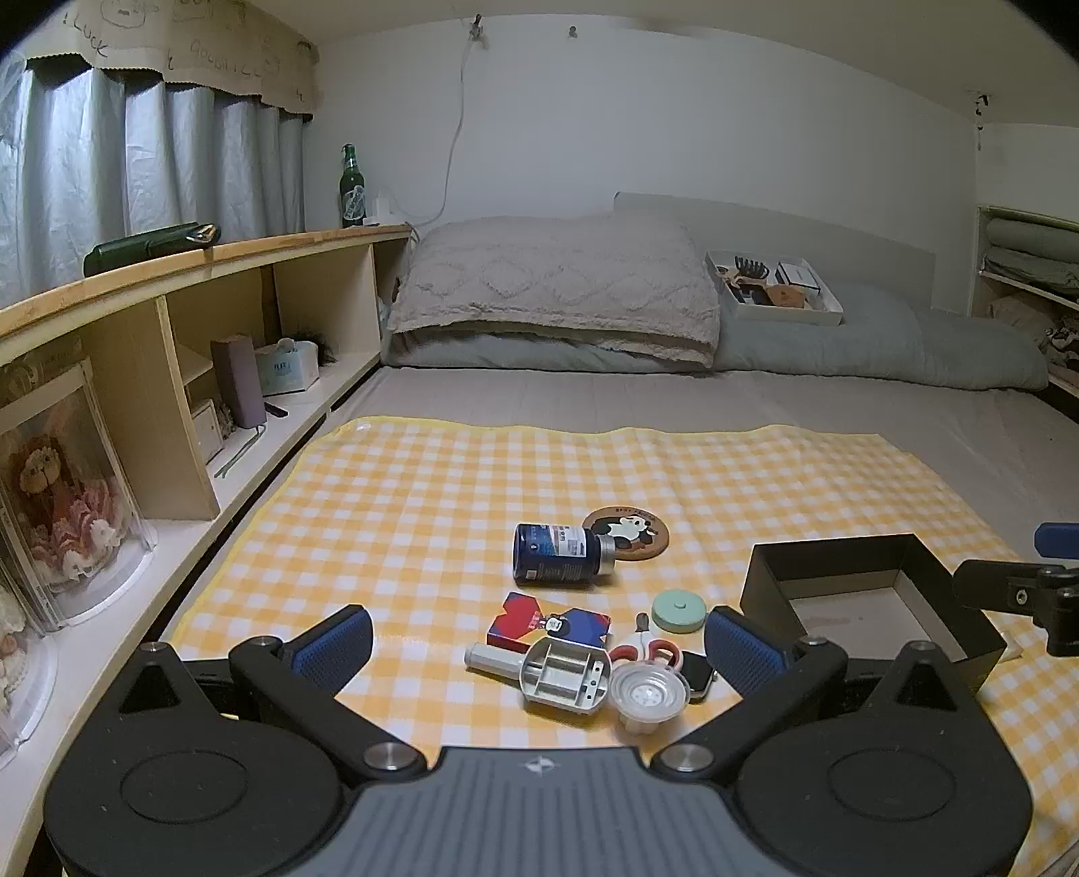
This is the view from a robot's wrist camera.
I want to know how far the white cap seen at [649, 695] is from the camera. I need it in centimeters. 32 cm
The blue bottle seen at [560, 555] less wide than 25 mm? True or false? false
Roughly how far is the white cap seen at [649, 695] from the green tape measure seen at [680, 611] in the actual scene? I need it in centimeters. 12 cm
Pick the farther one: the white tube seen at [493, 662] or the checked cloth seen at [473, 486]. the checked cloth
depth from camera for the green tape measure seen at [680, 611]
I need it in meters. 0.43 m
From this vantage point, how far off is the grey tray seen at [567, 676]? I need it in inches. 13 in
